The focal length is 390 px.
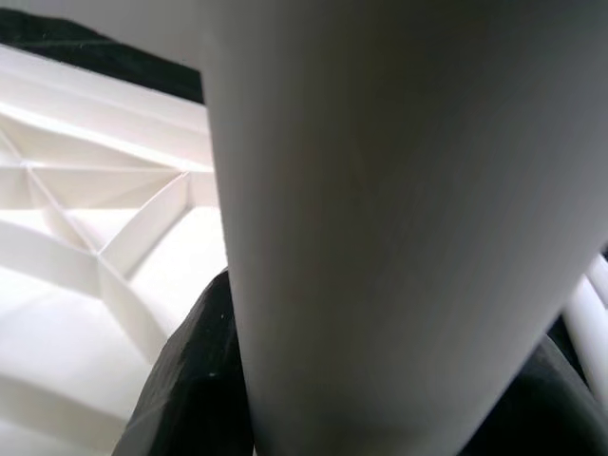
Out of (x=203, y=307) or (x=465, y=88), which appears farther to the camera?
(x=203, y=307)

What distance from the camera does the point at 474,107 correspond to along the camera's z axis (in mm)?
43

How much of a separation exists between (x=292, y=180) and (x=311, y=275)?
0.014 meters

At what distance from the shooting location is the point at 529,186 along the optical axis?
0.153 ft

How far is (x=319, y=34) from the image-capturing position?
4.3 centimetres

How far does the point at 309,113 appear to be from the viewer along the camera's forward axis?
4.6 cm

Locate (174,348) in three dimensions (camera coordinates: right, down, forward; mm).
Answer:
(-21, 20, 61)

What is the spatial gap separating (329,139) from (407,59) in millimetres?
12

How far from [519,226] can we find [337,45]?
3.2 centimetres

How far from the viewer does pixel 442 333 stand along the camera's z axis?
0.056 m

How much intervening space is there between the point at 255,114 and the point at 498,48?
1.15 inches

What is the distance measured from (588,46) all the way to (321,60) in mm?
28

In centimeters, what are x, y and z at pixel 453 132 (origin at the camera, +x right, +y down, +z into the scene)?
(1.7, -1.0, 4.4)

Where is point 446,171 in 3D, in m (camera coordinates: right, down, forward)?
(0.017, -0.006, 0.045)

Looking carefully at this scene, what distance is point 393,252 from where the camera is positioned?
51 millimetres

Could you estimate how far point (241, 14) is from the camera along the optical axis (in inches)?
1.82

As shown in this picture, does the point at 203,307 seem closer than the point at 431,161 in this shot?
No

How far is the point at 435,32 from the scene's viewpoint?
0.040 meters

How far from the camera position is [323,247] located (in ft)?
0.172

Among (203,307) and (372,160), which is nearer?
(372,160)
